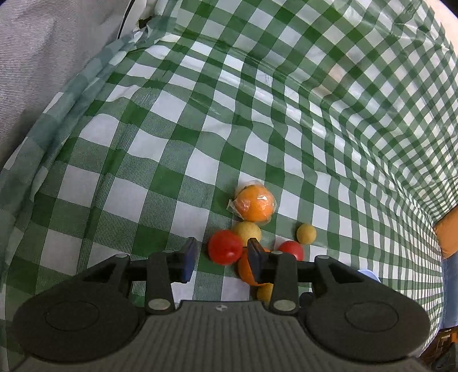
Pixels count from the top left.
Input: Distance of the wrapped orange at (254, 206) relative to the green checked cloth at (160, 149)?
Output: I'd say 4.2 inches.
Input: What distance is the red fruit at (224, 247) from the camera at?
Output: Around 7.0 inches.
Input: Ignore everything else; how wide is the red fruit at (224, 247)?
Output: Just about 1.2 inches.
